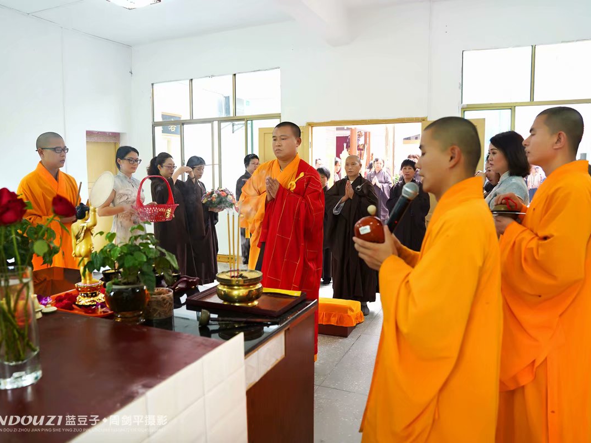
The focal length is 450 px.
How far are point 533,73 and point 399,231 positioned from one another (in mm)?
2708

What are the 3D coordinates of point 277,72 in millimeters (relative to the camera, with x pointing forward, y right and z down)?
(6882, -275, -2292)

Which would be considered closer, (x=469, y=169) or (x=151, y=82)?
(x=469, y=169)

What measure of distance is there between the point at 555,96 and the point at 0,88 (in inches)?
279

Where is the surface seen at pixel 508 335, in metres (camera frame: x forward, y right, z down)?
(1.74, 0.82, 0.44)

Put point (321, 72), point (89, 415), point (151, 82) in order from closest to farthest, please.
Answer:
point (89, 415), point (321, 72), point (151, 82)

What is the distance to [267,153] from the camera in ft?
22.9

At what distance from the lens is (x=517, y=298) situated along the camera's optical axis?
1.75 m

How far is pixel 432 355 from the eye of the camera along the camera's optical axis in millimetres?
1335

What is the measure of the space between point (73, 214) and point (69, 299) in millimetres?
602

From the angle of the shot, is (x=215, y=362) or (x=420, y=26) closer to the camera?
(x=215, y=362)

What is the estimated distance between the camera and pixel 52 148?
10.9 feet

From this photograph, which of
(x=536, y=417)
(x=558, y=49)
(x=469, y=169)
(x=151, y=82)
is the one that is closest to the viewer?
(x=469, y=169)

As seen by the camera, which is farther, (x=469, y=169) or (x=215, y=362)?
(x=469, y=169)

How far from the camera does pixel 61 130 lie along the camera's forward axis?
668 centimetres

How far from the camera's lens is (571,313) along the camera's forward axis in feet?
5.58

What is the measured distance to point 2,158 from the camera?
5.88m

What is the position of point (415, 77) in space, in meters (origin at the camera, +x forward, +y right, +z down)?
(5.91, 1.56, -1.89)

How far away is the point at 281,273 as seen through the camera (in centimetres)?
295

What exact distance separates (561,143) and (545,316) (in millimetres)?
676

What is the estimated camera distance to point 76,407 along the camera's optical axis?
0.89 meters

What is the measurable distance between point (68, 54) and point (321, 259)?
5.91 meters

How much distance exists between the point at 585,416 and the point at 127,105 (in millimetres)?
8027
